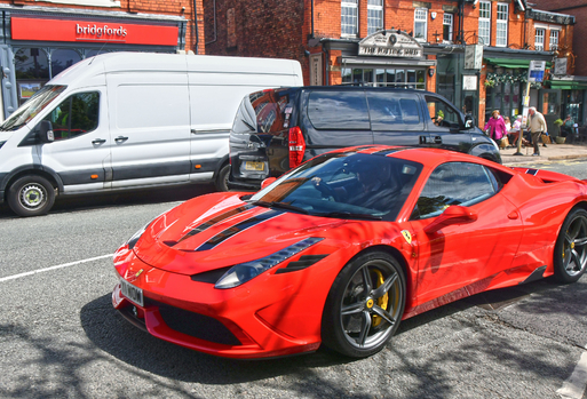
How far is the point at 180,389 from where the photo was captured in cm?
318

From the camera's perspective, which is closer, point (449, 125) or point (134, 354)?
point (134, 354)

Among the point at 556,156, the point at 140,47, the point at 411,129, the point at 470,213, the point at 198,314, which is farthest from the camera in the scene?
the point at 556,156

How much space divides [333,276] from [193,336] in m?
0.90

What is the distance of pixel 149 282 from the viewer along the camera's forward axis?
341 cm

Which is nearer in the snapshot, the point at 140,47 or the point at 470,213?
the point at 470,213

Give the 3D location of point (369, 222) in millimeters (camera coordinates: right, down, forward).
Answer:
(505, 153, 3796)

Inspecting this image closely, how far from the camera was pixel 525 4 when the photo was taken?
29444 millimetres

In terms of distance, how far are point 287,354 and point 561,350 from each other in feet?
6.32

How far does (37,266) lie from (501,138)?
64.9 ft

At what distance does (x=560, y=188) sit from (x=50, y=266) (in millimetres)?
4976

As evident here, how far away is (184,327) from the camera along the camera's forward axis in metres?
3.29

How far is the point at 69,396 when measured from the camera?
3074mm

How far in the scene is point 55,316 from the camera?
4271 mm

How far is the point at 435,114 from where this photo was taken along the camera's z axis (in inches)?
407

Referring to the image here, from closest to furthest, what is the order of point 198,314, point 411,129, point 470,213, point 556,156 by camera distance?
1. point 198,314
2. point 470,213
3. point 411,129
4. point 556,156

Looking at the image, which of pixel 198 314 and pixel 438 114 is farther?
pixel 438 114

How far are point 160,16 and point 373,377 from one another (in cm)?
1403

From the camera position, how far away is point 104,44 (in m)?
14.6

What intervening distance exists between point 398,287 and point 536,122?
746 inches

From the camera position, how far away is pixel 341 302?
3.43 m

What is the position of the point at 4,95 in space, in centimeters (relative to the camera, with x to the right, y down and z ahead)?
(-704, -253, 1355)

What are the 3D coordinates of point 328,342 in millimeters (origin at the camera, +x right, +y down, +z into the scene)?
(215, 872, 3448)
